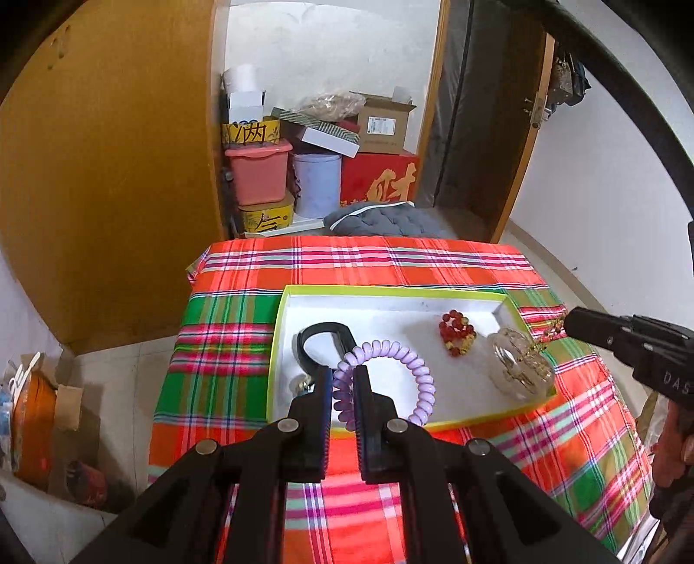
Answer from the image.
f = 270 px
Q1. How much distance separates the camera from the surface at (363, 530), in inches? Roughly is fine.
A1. 6 inches

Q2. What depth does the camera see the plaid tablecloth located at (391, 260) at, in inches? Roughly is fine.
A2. 15 inches

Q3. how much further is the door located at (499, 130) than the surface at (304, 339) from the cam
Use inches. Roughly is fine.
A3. 44 inches

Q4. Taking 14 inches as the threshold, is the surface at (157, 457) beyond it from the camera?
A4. nope

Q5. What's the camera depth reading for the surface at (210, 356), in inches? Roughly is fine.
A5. 9 inches

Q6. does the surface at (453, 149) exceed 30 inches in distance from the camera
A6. yep

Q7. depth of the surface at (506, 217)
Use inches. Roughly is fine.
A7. 42 inches

